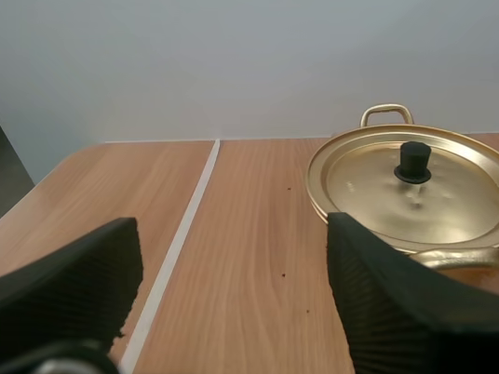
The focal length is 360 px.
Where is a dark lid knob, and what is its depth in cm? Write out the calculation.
Position in the image: (414, 153)
Opposite edges: (412, 141), (412, 183)
Size in the image = 183 - 141 = 42 px
True size ≈ 3.2 cm
Depth = focal length * true size / size in the image = 360 * 3.2 / 42 = 27.4 cm
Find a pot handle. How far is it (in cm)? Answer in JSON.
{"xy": [390, 106], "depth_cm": 36.3}
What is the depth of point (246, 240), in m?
0.344
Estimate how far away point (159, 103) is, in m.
0.498
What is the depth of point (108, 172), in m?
0.468
